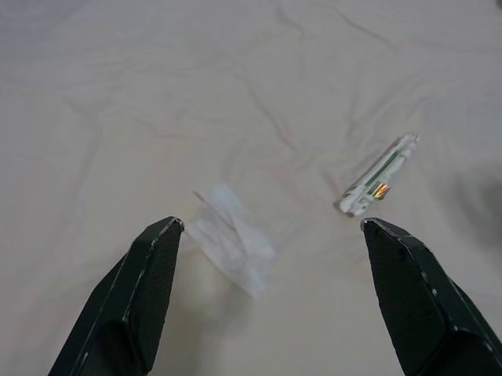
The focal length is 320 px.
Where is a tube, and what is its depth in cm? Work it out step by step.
Position in the image: (379, 174)
Edge pixels: (371, 165), (389, 183)
Size in the image = √((389 − 371)² + (183 − 165)²) = 25 px
Physical size ≈ 3.1 cm
Distance = focal length × physical size ÷ size in the image = 320 × 3.1 ÷ 25 = 39.7 cm
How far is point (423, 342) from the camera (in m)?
0.07
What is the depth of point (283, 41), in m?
0.51
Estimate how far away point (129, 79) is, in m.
0.46
